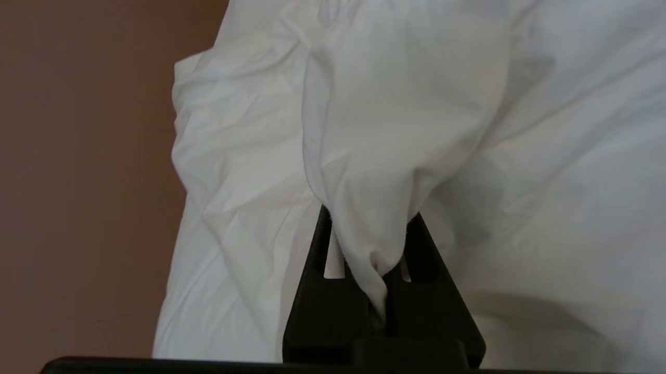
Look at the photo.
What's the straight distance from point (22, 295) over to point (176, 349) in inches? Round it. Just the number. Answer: 34
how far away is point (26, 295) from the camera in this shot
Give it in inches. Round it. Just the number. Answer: 40
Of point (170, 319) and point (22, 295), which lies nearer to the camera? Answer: point (170, 319)
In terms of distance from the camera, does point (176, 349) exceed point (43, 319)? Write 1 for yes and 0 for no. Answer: 0
